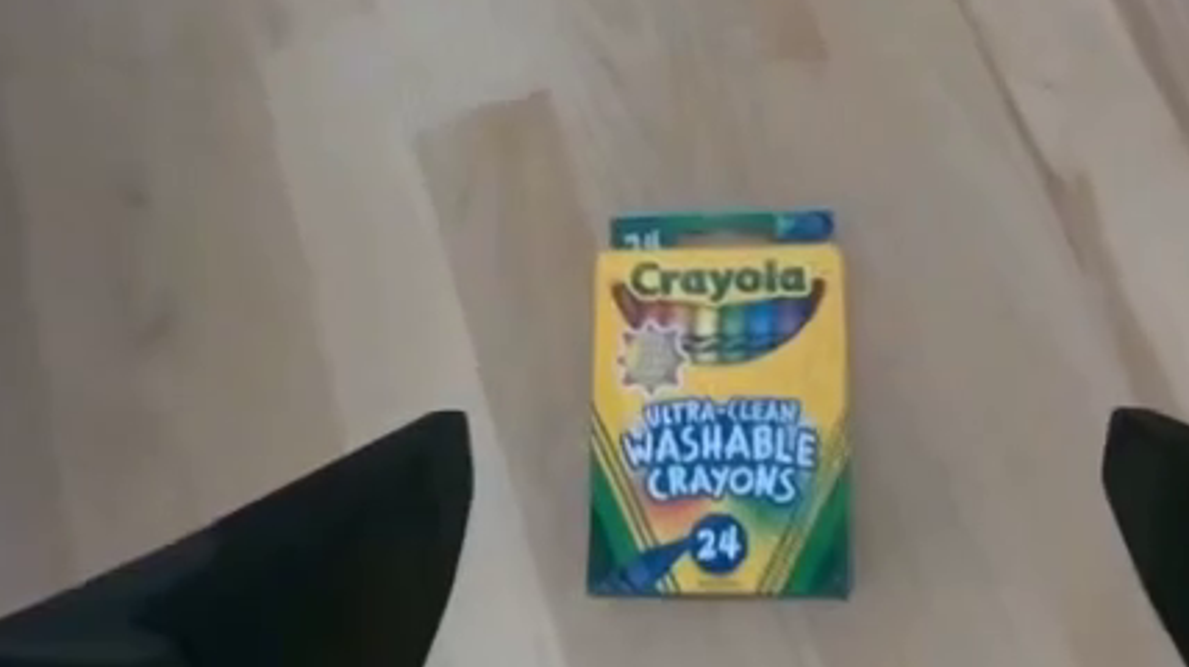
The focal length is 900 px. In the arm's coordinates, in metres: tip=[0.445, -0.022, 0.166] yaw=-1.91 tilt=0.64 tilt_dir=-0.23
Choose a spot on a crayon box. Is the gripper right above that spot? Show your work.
Crayon box: at (720, 401)
Going straight down, the gripper lands at: (795, 514)
Error right in the picture ≈ -0.020 m
Error up in the picture ≈ 0.031 m
Picture right, in the arm's axes = (cos(yaw), sin(yaw)) = (cos(-1.91), sin(-1.91)) = (-0.333, -0.943)
Picture up, in the arm's axes = (-sin(yaw), cos(yaw)) = (0.943, -0.333)
Move = error right × picture right + error up × picture up = -0.020 × (-0.333, -0.943) + 0.031 × (0.943, -0.333) = (0.036, 0.009) m
Target = tip + move = (0.445, -0.022) + (0.036, 0.009) = (0.481, -0.013) m
Length of the move = √(0.036² + 0.009²) = 0.037 m
Lined up (within 0.02 m)? 0.037 ≥ 0.02, so no
